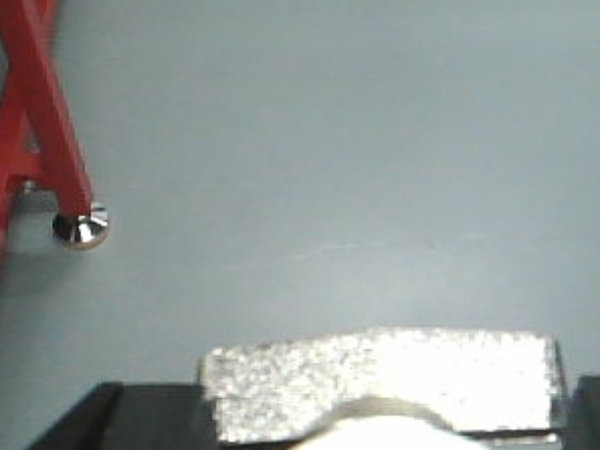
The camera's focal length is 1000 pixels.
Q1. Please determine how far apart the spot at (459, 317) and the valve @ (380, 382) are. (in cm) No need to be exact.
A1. Straight line: 116 cm.

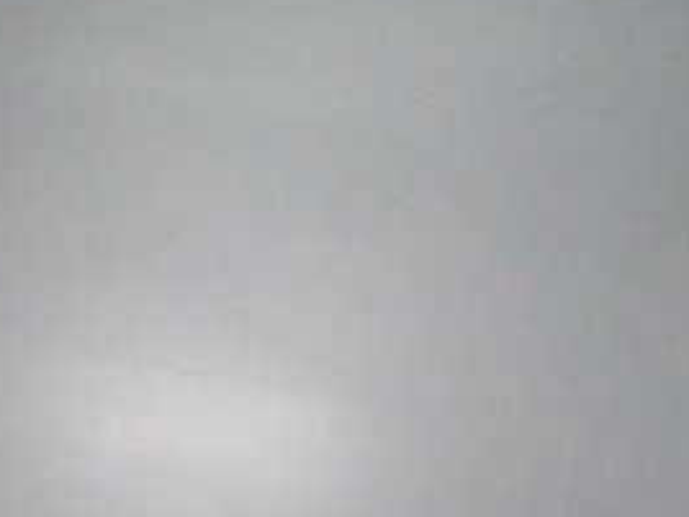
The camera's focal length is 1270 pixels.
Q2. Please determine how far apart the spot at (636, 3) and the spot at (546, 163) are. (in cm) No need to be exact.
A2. Straight line: 37 cm.

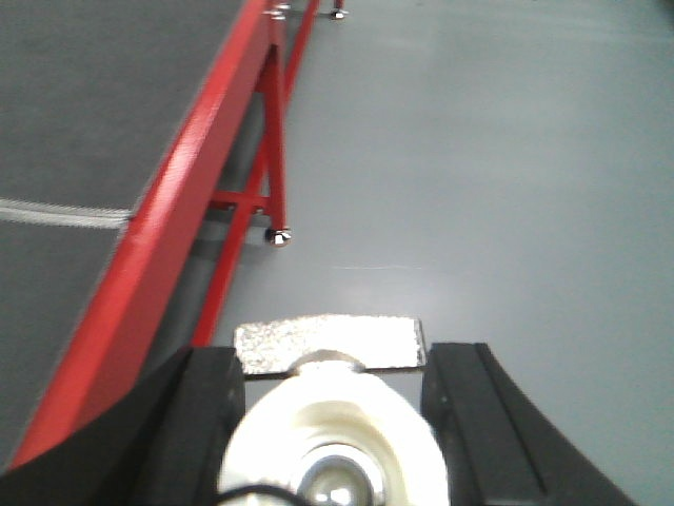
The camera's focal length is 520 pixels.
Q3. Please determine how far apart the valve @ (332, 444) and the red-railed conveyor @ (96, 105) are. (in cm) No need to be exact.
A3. Straight line: 65 cm.

